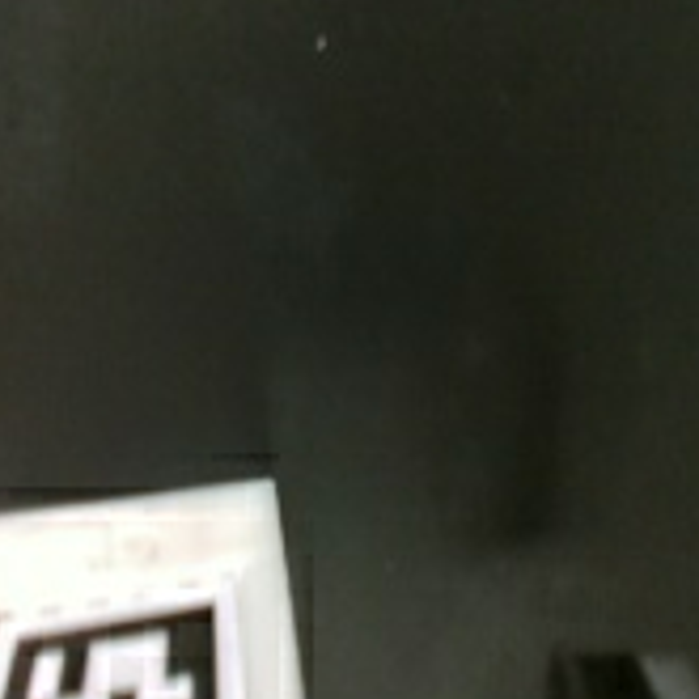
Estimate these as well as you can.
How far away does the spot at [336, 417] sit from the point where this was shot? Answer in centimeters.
Maybe 8.8 centimeters.
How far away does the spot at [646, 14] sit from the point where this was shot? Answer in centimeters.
Maybe 8.7 centimeters.
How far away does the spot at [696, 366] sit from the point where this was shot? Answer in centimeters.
Maybe 9.8 centimeters.
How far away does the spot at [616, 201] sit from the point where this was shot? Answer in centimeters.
Maybe 9.1 centimeters.
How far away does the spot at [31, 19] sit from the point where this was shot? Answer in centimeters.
Maybe 7.2 centimeters.
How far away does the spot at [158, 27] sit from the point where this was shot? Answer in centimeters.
Maybe 7.5 centimeters.
